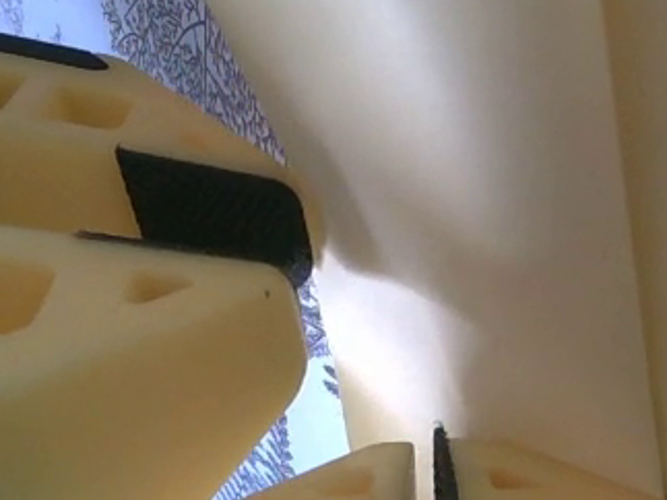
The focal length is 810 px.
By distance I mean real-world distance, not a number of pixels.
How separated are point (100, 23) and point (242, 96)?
70 millimetres

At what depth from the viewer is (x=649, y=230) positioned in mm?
65

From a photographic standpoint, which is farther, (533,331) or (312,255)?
(312,255)

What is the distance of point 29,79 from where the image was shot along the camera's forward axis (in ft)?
0.35

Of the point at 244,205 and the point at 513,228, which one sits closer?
the point at 513,228

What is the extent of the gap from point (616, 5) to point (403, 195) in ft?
0.12

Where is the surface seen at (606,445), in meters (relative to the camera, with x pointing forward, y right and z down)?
(0.077, 0.026, 0.019)

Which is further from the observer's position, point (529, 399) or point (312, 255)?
point (312, 255)

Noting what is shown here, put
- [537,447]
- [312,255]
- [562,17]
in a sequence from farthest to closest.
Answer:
[312,255] → [537,447] → [562,17]

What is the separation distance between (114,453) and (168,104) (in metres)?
0.05

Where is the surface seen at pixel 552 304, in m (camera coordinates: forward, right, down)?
(0.076, 0.021, 0.005)

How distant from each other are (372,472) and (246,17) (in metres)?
0.06

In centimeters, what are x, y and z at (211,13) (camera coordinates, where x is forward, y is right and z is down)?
(12.0, -1.8, -3.5)

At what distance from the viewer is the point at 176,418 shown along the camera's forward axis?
0.245 ft

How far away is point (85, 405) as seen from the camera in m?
0.07

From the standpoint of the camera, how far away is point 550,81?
0.07 meters

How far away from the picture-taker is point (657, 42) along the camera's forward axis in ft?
0.19

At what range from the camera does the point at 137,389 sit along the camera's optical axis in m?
0.07

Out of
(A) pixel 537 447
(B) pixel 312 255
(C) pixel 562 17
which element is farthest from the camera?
(B) pixel 312 255

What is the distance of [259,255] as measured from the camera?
0.343ft

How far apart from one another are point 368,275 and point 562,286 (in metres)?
0.03

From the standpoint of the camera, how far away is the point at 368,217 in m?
0.10
